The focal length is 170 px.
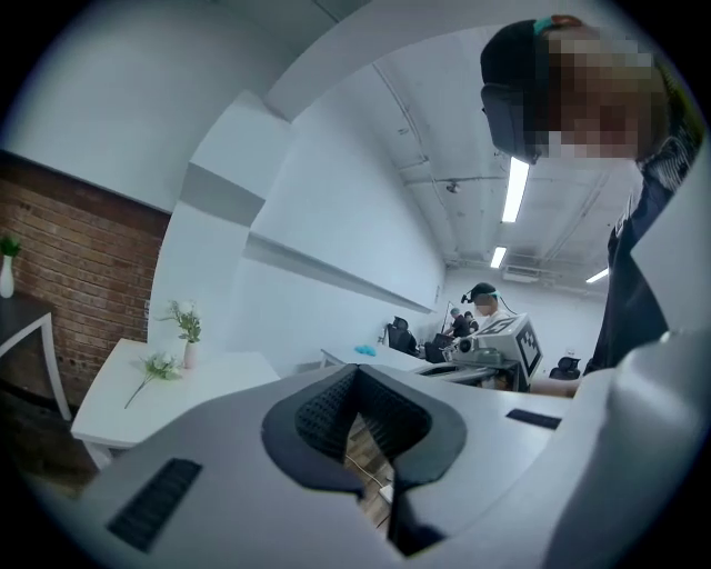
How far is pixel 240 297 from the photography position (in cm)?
100.9

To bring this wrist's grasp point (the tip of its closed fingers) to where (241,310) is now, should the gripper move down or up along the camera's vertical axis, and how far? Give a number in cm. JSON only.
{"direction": "down", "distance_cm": 13.7}

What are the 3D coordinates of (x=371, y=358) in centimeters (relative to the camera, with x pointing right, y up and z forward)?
(15.9, -69.9, 147.5)

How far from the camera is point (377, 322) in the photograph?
2444 millimetres

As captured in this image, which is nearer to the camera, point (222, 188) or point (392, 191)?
point (222, 188)

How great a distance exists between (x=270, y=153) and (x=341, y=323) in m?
1.64

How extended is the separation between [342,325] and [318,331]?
34.8 cm

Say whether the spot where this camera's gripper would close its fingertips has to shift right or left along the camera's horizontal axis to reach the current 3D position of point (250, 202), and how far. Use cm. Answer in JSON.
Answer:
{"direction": "left", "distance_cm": 52.9}

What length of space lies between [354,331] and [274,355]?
3.397ft

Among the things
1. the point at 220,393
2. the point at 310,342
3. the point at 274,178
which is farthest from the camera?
the point at 310,342

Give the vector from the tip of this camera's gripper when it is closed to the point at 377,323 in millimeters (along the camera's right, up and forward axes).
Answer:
(331, -557, 2340)

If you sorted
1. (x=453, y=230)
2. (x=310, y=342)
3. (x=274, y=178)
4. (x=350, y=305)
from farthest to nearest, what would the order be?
(x=453, y=230) > (x=350, y=305) > (x=310, y=342) > (x=274, y=178)

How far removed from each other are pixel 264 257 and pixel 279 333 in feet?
2.05

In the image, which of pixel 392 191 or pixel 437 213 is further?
pixel 437 213

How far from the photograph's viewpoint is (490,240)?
3291 mm

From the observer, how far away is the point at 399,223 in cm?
225.9

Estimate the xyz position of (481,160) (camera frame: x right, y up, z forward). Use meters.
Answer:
(1.609, 1.554, 1.541)

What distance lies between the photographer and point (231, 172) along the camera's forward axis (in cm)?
58.6

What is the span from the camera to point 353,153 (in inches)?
55.14

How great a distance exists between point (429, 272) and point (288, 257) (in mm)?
3259

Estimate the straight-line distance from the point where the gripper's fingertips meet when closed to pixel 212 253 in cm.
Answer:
97.2

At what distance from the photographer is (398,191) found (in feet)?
7.02

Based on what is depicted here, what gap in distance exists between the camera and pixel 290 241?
1082mm

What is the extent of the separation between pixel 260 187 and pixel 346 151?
3.401 feet

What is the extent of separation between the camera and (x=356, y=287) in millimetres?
1947

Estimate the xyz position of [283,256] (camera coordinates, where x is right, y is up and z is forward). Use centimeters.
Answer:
(-54.1, 20.7, 122.6)

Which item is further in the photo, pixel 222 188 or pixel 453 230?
pixel 453 230
